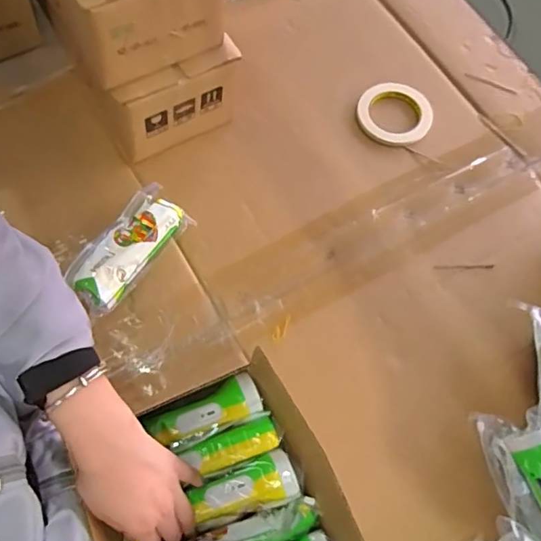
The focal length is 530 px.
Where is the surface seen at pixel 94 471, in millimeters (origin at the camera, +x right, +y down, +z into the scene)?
(-132, 150, 369)

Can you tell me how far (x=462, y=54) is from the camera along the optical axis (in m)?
0.932

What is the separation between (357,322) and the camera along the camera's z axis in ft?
2.256

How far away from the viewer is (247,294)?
2.272 ft

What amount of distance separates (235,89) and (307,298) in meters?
0.356

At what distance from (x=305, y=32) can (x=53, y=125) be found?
435 mm

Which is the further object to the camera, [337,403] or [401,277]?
[401,277]

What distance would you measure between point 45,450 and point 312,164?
556 mm

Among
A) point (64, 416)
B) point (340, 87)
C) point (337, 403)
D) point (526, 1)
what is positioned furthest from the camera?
point (340, 87)

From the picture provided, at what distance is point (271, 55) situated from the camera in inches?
34.38

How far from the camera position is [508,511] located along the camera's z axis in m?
0.619

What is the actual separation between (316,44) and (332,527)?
73.7 cm

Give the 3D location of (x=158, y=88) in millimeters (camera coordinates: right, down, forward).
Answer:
(-144, -228, 680)

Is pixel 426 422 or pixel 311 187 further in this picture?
pixel 311 187

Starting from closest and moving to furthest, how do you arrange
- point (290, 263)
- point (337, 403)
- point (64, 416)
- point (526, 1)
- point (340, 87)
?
point (526, 1), point (64, 416), point (337, 403), point (290, 263), point (340, 87)

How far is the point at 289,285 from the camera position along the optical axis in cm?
70.4

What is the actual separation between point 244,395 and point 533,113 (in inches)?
26.21

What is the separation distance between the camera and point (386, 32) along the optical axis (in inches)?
36.90

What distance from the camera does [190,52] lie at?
0.685 meters

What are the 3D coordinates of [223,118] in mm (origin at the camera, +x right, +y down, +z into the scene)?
(-73, -226, 818)

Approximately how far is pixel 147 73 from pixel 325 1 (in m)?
0.418

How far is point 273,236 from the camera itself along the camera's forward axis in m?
0.744

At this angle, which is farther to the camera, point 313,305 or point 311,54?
point 311,54
